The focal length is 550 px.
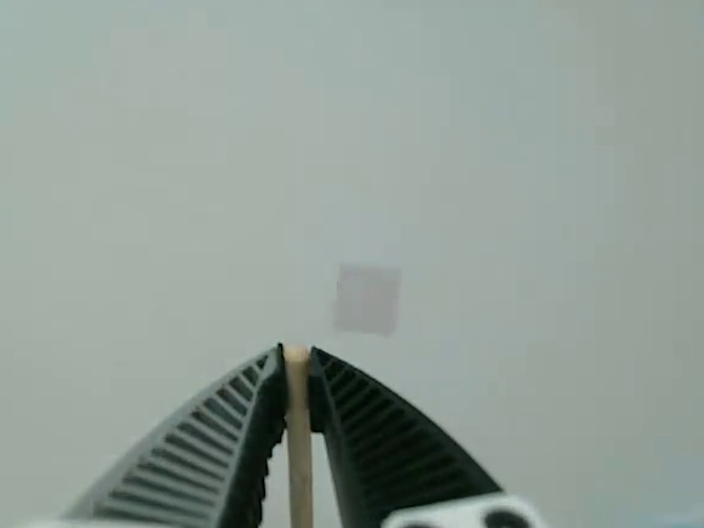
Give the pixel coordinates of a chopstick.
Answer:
(297, 468)

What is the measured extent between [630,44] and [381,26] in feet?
0.70

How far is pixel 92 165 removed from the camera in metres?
0.40

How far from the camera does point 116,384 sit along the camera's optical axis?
40.4 centimetres

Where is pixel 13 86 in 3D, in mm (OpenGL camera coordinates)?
(-245, 129, -394)

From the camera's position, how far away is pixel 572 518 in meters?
0.50

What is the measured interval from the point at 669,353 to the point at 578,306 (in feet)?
0.34

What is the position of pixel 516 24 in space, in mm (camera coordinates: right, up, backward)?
(136, 197, -455)

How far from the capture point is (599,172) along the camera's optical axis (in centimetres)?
47.5

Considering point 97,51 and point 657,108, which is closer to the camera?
point 97,51

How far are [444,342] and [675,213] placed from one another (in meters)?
0.24

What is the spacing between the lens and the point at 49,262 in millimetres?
395

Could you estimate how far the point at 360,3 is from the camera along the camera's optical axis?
44.1 centimetres

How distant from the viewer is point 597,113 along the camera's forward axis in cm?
47.1

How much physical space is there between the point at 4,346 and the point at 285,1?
332 millimetres

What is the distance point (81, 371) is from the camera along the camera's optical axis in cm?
39.8
